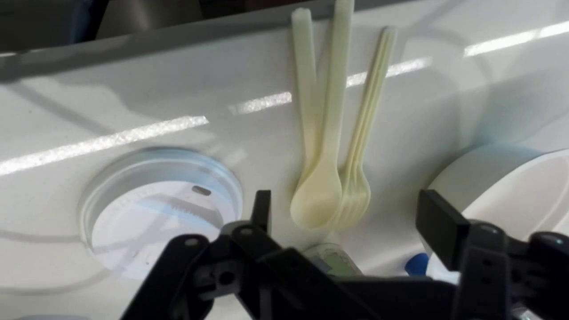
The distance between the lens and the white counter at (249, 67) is 0.165 m.
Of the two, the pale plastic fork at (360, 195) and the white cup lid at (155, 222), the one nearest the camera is the white cup lid.
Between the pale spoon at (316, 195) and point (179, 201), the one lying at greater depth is the pale spoon at (316, 195).
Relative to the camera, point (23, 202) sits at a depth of 0.165 m.
